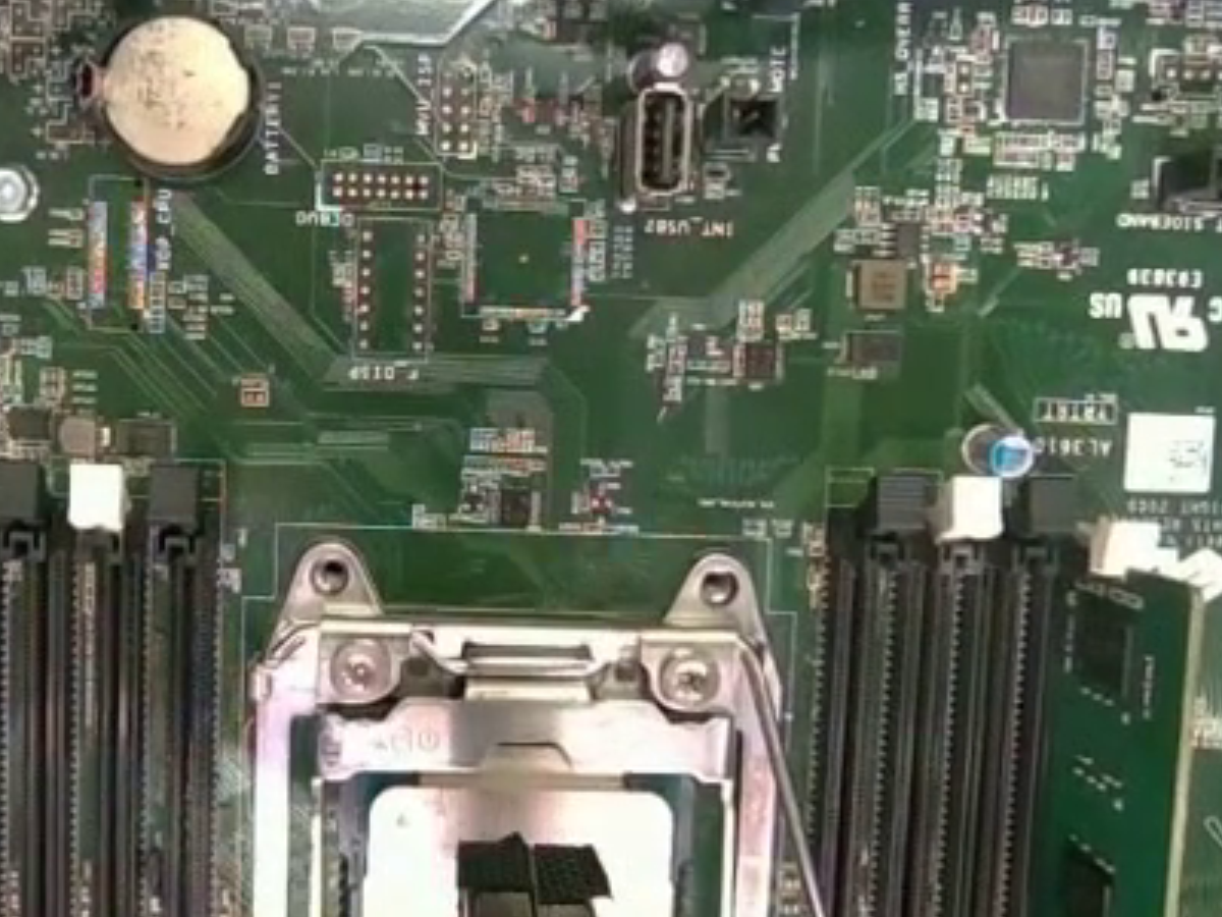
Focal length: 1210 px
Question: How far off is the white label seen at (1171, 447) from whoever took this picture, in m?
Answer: The camera is 0.180 meters from the white label seen at (1171, 447).

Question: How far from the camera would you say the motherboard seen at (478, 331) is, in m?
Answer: The camera is 0.176 meters from the motherboard seen at (478, 331).

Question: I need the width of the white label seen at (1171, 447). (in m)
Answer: About 0.013 meters across.

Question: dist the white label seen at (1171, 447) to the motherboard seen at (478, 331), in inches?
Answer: Around 4.2 inches.

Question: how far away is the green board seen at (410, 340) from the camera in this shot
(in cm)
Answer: Depth: 17.5 centimeters.

